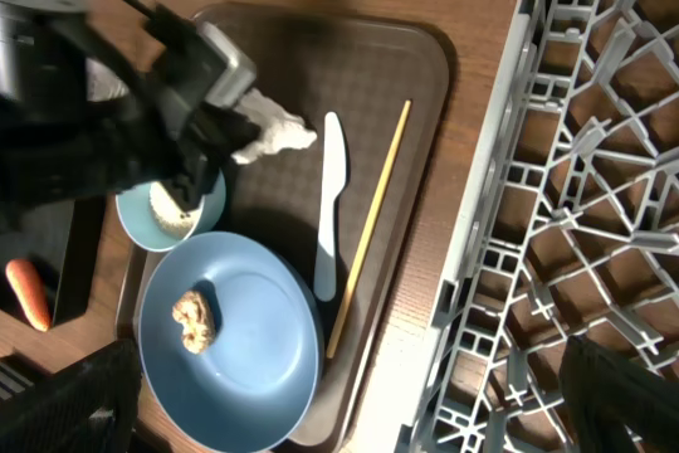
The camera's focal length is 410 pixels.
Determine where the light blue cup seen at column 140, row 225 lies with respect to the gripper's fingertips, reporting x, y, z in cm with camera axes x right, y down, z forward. (-21.9, -3.3, 32.3)
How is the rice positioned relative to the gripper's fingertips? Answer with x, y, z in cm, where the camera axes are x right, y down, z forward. (-18.3, -3.7, 32.6)
